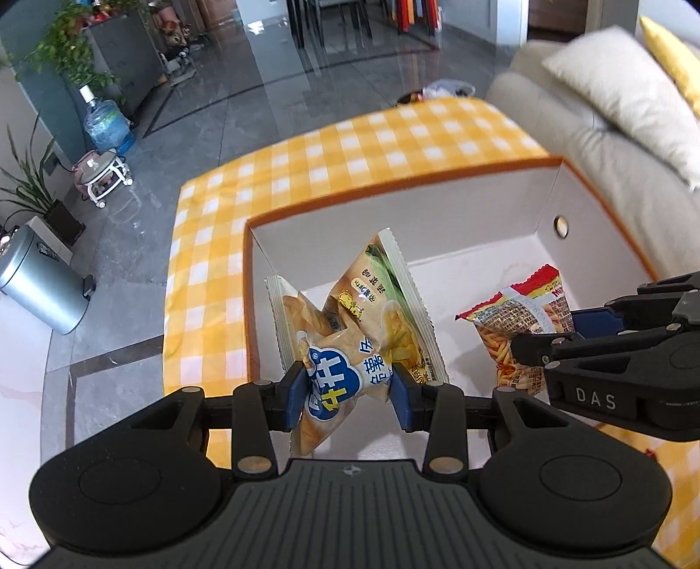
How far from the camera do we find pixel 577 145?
480 mm

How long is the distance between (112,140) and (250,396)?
2.249m

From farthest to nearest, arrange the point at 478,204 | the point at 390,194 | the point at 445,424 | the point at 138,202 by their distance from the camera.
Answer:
1. the point at 138,202
2. the point at 478,204
3. the point at 390,194
4. the point at 445,424

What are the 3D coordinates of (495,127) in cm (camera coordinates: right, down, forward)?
(23.5, -27.2, 45.0)

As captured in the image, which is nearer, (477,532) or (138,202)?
(477,532)

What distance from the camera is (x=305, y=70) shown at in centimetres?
174.4

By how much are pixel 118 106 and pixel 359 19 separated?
209.5 cm

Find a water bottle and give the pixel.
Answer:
(107, 125)

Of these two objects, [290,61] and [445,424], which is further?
[290,61]

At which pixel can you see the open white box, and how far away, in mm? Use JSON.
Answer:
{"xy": [542, 206], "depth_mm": 288}

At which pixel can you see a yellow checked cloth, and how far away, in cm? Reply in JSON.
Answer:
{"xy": [350, 149], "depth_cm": 45.5}

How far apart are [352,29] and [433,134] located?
2.739 m

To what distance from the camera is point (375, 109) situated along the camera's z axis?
131.0 centimetres

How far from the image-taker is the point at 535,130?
569 millimetres

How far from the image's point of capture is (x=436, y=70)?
1526 millimetres

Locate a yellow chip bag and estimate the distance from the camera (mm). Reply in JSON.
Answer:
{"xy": [371, 324], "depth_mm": 144}

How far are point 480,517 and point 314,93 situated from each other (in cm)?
183.5

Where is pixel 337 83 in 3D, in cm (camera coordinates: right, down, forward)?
(-8.6, -115.9, 154.4)

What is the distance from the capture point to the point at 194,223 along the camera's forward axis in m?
0.425

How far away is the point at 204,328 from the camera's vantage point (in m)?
0.329

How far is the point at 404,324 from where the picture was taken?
0.154 m

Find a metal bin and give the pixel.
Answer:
(40, 285)
